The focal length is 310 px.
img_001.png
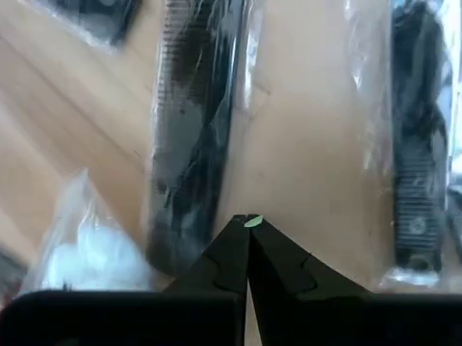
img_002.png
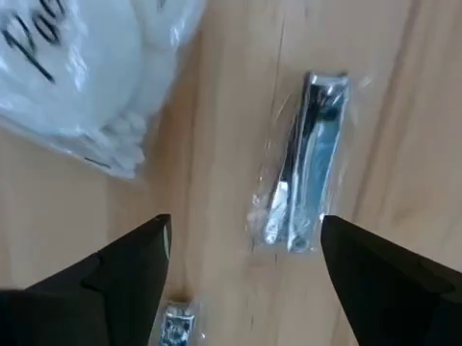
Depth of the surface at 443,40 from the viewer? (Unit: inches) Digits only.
5.0
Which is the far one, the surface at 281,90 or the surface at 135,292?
surface at 281,90
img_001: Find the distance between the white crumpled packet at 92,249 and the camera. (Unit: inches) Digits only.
4.9
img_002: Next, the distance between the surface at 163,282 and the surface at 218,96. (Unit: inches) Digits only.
2.8
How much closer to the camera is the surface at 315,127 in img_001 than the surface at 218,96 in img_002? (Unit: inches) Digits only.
1.1
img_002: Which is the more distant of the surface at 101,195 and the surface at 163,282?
surface at 101,195
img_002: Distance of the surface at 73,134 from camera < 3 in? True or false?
False.
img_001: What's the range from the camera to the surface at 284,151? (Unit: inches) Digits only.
3.9
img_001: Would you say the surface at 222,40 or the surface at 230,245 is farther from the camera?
surface at 222,40
